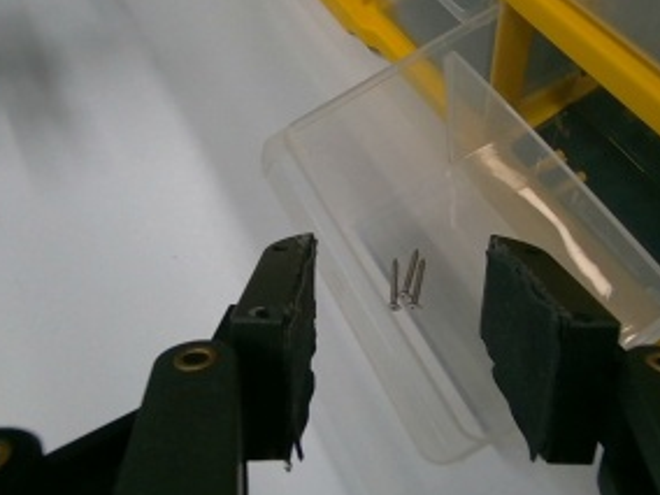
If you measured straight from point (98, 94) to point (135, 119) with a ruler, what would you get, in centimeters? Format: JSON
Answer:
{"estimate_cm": 4.5}
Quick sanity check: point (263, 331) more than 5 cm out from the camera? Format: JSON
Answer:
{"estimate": true}
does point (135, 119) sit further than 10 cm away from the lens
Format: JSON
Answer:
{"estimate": true}
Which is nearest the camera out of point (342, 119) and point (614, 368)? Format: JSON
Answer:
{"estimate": "point (614, 368)"}
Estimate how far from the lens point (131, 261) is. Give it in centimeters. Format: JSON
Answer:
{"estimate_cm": 29.6}
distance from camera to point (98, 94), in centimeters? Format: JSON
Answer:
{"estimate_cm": 36.2}
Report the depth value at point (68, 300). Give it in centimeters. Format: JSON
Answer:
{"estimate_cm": 29.5}
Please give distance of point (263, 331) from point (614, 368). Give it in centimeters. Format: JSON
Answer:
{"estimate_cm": 5.0}
